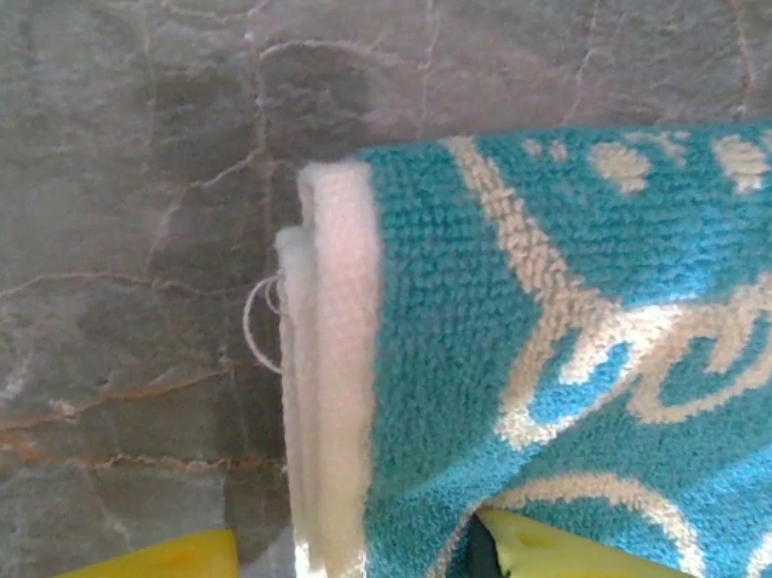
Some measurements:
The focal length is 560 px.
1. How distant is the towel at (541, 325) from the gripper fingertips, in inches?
The fingertips are 1.9 inches from the towel at (541, 325).
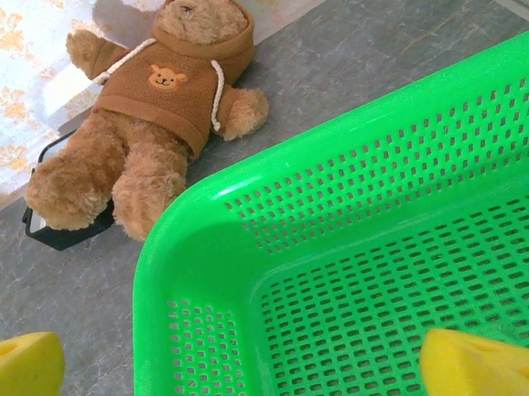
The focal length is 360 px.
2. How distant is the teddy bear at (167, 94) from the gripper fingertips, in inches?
The fingertips are 11.9 inches from the teddy bear at (167, 94).
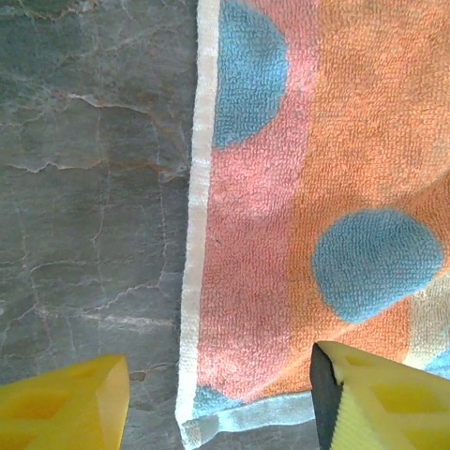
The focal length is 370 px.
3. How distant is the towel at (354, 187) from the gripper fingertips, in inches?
The fingertips are 3.1 inches from the towel at (354, 187).
